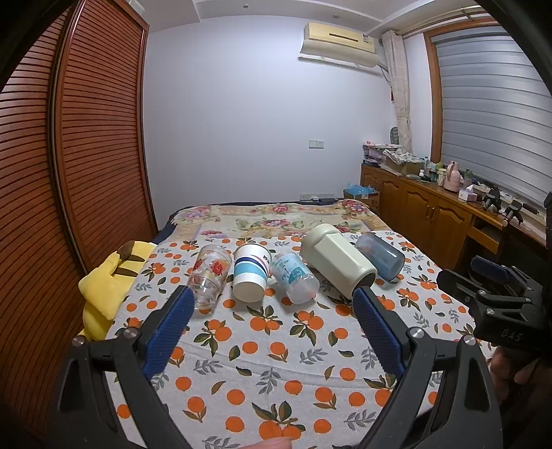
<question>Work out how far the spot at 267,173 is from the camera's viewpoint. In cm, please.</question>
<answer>Somewhere near 223.1 cm.</answer>
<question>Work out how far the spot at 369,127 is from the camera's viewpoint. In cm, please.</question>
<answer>Somewhere near 214.5 cm.</answer>
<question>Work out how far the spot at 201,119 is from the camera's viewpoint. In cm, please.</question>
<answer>Somewhere near 186.9 cm.</answer>
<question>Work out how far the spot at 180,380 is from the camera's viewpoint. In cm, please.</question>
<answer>Somewhere near 19.2 cm.</answer>
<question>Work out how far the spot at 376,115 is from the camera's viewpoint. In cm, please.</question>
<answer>Somewhere near 209.0 cm.</answer>
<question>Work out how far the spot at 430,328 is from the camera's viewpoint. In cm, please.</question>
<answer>Somewhere near 25.2 cm.</answer>
